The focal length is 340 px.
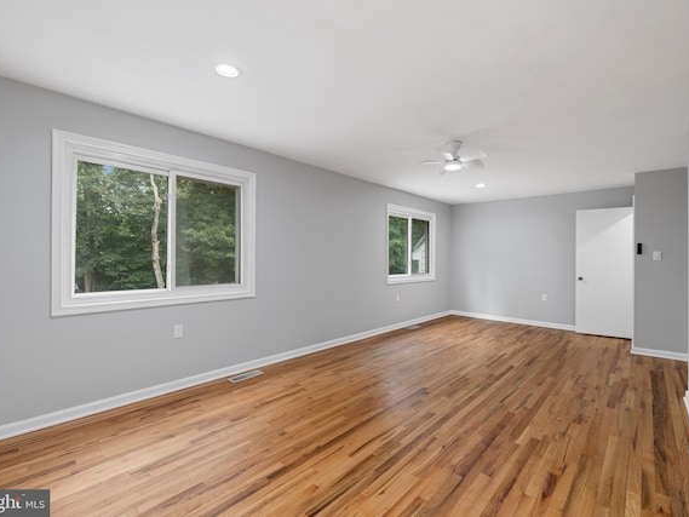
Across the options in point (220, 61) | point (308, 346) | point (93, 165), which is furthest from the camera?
point (308, 346)

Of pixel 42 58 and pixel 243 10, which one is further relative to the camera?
pixel 42 58

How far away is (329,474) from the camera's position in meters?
1.97

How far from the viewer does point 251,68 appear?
2202 mm

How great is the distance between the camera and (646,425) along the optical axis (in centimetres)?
250

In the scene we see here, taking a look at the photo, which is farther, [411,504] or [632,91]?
[632,91]

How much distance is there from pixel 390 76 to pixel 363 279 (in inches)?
134

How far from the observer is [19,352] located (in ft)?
8.03

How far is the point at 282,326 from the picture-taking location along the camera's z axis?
4129 millimetres

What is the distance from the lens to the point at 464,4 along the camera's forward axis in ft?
5.27

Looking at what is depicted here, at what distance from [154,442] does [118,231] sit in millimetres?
1783

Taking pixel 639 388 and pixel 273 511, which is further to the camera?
pixel 639 388

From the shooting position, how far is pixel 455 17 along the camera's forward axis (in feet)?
5.56

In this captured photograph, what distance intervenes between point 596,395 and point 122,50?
15.0 ft

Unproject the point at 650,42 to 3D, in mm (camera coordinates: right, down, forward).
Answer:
(1740, -1223, 1851)

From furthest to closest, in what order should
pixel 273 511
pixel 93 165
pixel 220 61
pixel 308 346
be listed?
1. pixel 308 346
2. pixel 93 165
3. pixel 220 61
4. pixel 273 511

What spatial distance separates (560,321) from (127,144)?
6.89 metres

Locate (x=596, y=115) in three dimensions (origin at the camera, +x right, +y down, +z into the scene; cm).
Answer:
(215, -122, 280)

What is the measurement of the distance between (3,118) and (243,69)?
174cm

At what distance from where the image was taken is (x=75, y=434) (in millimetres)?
2445

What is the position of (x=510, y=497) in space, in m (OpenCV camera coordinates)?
(0.89, 1.27, 1.76)

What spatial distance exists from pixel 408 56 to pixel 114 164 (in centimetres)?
259

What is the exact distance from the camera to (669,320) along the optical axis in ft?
13.9
